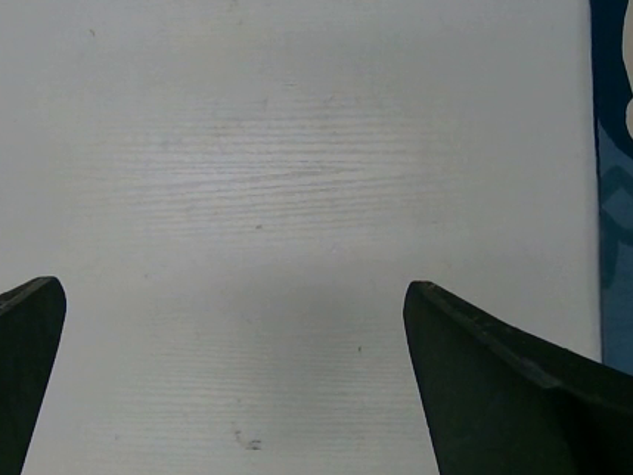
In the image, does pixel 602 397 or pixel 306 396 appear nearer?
pixel 602 397

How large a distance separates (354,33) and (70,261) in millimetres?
220

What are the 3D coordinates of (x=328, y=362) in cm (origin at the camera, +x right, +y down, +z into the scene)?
(0.6, 7.3, 34.4)

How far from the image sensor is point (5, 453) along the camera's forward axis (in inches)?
4.33

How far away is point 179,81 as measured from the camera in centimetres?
34.0

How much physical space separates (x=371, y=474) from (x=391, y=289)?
10.9 cm

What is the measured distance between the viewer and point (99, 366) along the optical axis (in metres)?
0.342

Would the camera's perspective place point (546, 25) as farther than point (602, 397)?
Yes

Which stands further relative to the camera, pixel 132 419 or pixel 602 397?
pixel 132 419

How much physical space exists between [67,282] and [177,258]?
71mm

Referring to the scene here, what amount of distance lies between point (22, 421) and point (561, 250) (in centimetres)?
30.4

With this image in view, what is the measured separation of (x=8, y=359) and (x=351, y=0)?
0.965 feet

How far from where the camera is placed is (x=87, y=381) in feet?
1.123

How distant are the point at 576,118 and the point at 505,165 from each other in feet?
0.157

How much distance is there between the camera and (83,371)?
342 mm

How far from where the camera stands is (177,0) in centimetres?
33.9

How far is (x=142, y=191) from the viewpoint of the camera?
340 mm

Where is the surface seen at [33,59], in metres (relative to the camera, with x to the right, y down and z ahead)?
(-0.176, -0.111, 0.338)

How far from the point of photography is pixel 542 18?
0.341m

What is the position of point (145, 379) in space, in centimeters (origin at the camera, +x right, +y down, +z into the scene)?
(-10.4, 8.6, 34.3)

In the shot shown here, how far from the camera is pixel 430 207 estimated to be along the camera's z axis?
343 millimetres
